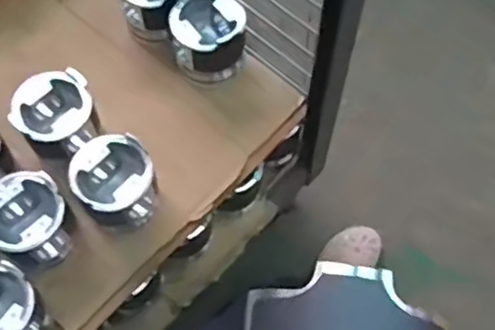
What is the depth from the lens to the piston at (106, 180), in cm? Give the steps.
Edge pixels: (112, 134), (112, 226)
True span across the view: about 11.7 cm
Span in pixels = 226 - 134 = 92 px
Focal length: about 650 px
Distance from the camera = focal length * true span / span in pixels = 650 * 11.7 / 92 = 82.7 cm
